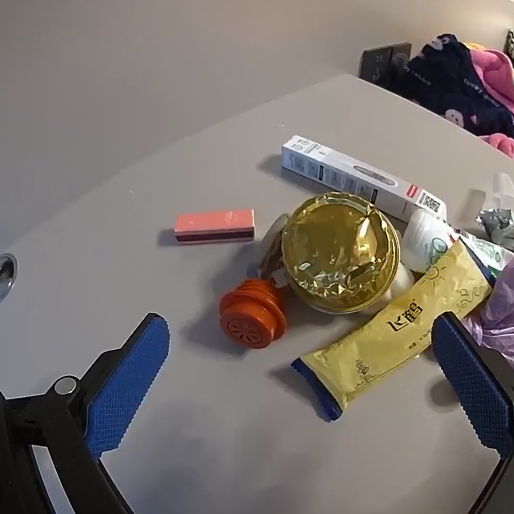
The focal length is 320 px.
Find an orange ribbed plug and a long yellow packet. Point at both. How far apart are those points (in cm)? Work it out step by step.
Orange ribbed plug: at (252, 317), depth ≈ 17.9 cm
Long yellow packet: at (455, 284), depth ≈ 19.3 cm
Difference across the image ≈ 13.0 cm
Depth difference = 19.3 - 17.9 = 1.4 cm
Straight-line distance = √(difference across the image² + depth difference²) = √(13.0² + 1.4²) = 13.1 cm
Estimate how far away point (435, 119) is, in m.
0.425
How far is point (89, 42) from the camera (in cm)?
20.4
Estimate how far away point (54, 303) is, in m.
0.209
